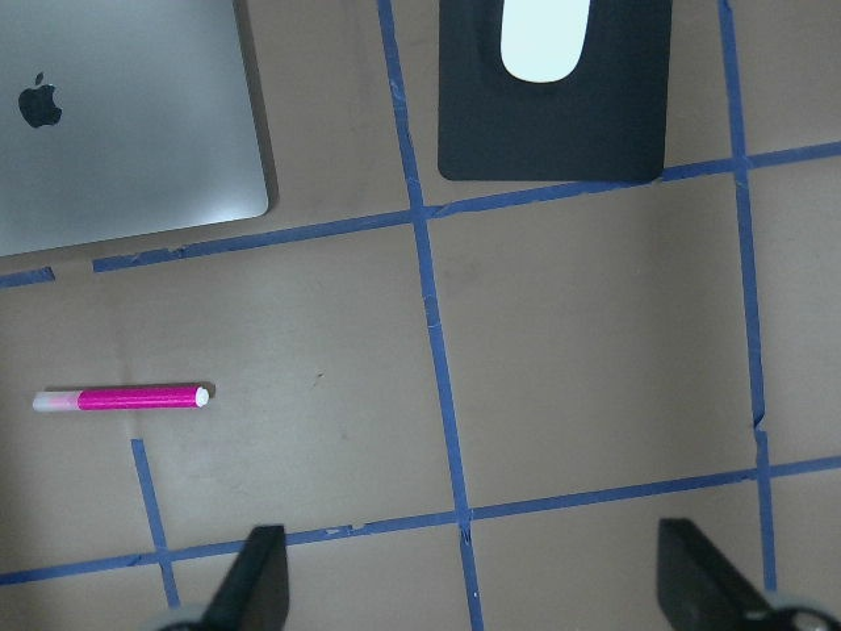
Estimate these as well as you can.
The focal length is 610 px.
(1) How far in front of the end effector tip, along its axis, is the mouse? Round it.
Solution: 29 centimetres
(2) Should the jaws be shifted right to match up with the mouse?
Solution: yes
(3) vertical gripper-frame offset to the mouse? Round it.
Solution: 23 centimetres up
